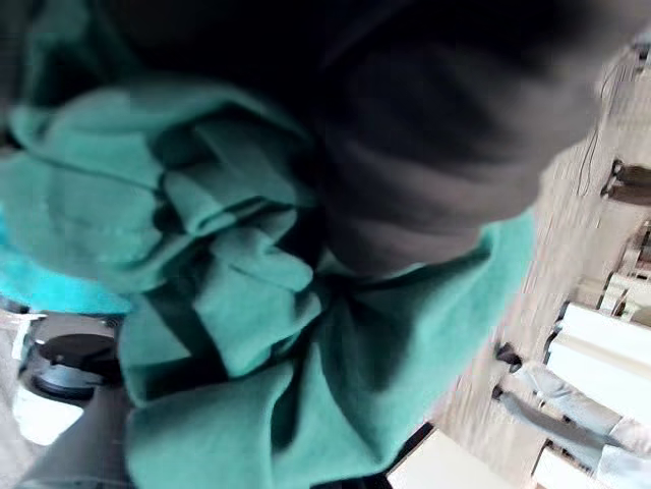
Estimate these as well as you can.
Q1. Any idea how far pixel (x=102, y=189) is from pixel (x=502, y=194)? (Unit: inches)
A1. ~3 in.

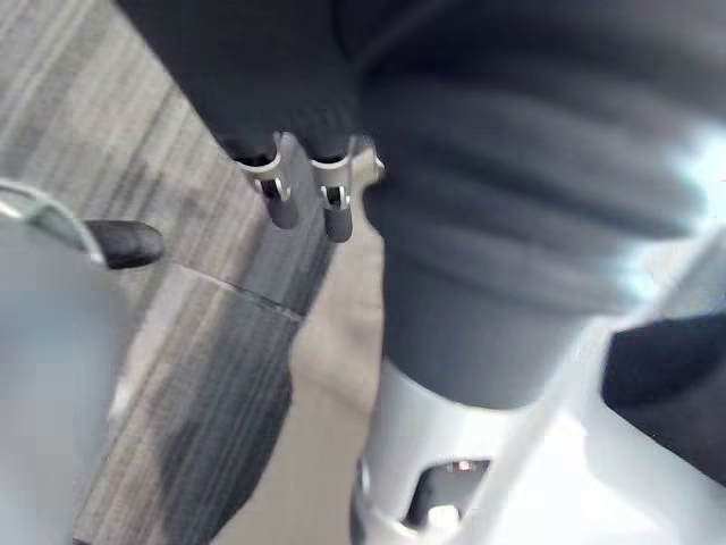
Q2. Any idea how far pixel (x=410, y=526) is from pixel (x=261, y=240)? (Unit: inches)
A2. ~22 in.

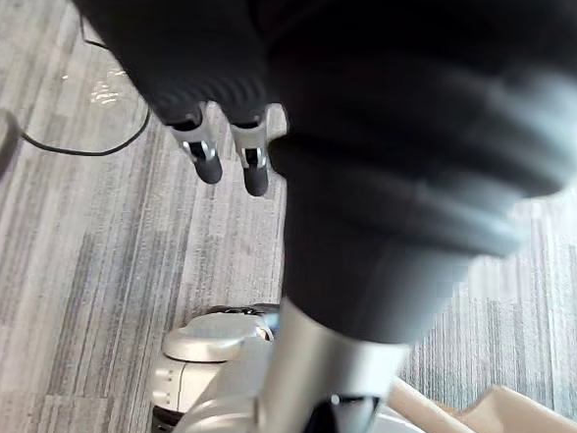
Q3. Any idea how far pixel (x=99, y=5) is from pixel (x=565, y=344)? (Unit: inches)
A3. ~43 in.

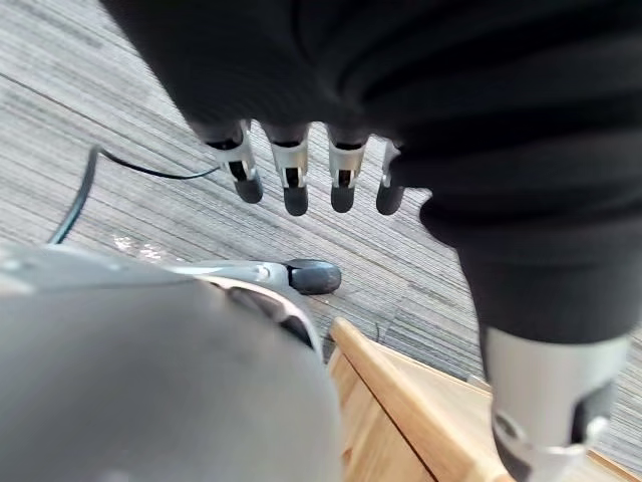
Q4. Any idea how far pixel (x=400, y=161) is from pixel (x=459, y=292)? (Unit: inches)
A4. ~26 in.

